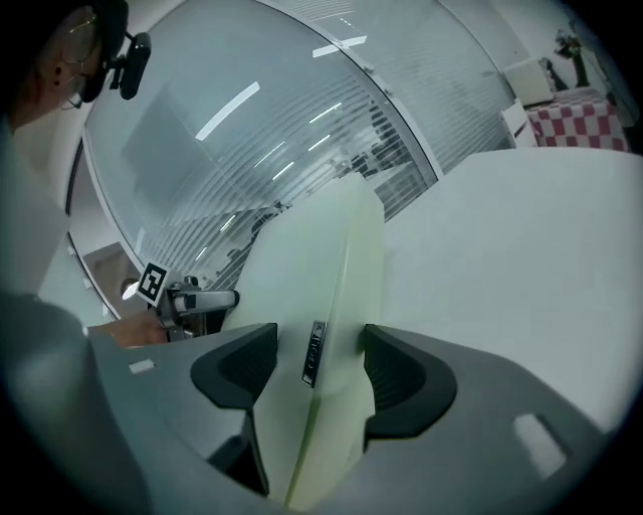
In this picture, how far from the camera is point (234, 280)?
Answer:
Roughly 0.506 m
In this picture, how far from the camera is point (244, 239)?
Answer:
Roughly 0.468 m
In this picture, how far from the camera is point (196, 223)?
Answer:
Roughly 0.432 m
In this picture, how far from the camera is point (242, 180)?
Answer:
Roughly 0.409 m
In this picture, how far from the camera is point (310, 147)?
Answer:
Roughly 0.393 m
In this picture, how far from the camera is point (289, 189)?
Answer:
Roughly 0.432 m
